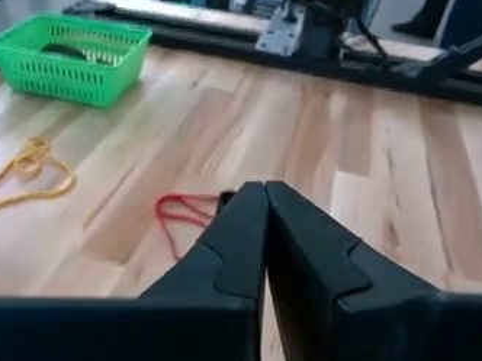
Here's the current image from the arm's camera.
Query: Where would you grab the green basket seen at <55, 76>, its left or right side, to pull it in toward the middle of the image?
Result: right
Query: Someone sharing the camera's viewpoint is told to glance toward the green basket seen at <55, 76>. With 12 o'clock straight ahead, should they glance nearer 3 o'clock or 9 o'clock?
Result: 9 o'clock
